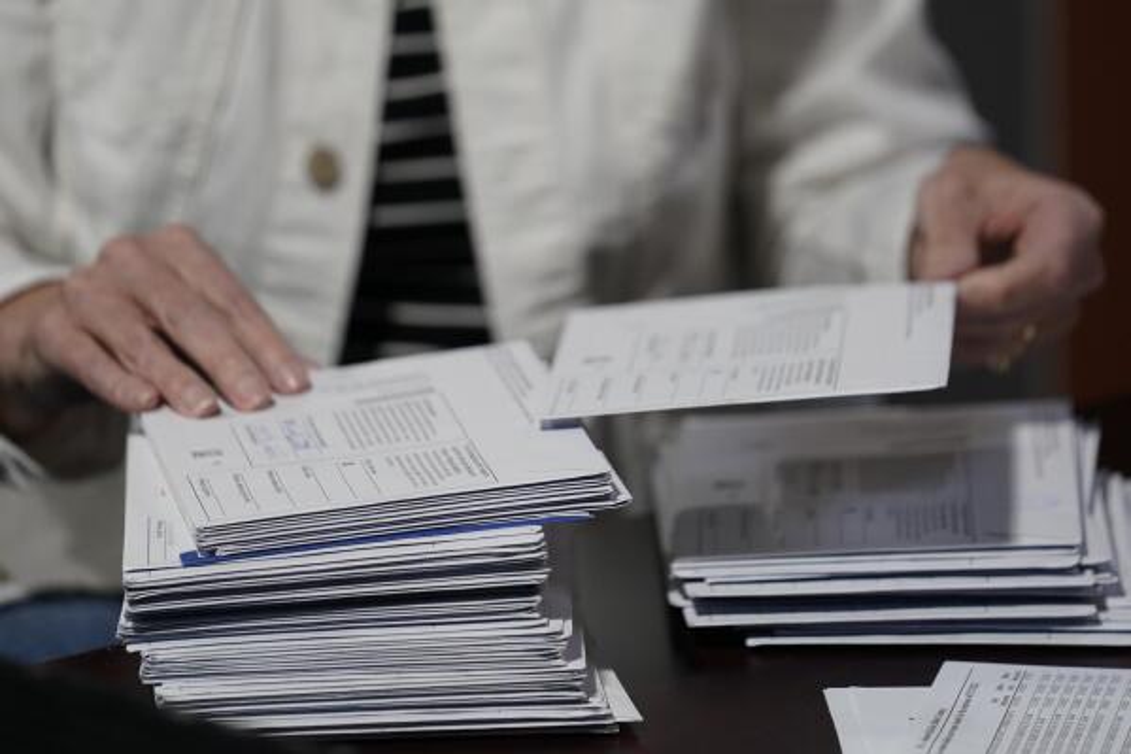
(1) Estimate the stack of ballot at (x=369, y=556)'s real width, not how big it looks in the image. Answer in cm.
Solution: 22.0
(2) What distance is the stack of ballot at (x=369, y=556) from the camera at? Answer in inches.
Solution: 42.1
